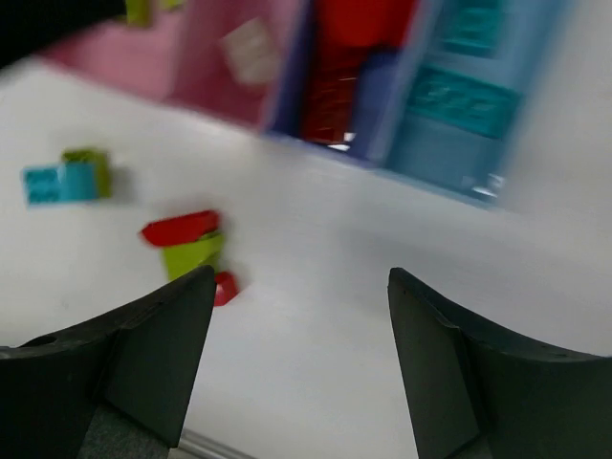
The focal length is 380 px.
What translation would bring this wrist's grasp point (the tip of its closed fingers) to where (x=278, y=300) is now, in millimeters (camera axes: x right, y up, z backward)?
(-26, -47, -188)

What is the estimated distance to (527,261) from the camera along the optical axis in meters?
0.29

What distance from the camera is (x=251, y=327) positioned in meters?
0.35

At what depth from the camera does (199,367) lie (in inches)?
14.45

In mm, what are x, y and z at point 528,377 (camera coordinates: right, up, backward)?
(30, -21, -52)

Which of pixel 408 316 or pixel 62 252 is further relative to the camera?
pixel 62 252

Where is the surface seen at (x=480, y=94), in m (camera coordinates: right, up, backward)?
(0.114, 0.091, -0.255)

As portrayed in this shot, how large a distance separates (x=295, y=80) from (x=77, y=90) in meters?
0.23

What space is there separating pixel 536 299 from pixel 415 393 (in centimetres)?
23.1

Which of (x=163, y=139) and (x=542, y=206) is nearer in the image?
(x=542, y=206)

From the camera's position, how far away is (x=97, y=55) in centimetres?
33.3

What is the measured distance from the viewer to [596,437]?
0.145 ft

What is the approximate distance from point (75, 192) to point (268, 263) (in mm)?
169

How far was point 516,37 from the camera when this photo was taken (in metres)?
0.26

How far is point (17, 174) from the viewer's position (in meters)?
0.38

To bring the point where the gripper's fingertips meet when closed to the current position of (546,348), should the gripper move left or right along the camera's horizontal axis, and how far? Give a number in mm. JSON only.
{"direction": "right", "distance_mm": 51}

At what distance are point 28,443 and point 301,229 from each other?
0.27 meters

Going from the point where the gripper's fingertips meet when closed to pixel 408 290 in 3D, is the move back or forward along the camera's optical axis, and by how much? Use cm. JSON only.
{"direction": "back", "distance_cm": 3.1}

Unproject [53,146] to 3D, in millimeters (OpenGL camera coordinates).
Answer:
(-254, 78, -361)

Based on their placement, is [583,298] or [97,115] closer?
[583,298]

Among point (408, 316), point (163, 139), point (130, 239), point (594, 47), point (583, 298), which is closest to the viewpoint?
point (408, 316)

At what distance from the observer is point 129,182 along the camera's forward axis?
350mm

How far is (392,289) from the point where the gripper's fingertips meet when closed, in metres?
0.04

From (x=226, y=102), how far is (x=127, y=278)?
0.20 m

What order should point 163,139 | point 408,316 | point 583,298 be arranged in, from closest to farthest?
point 408,316 → point 583,298 → point 163,139

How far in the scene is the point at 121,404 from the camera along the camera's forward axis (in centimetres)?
8.1

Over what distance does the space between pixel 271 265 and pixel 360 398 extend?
5.67 inches
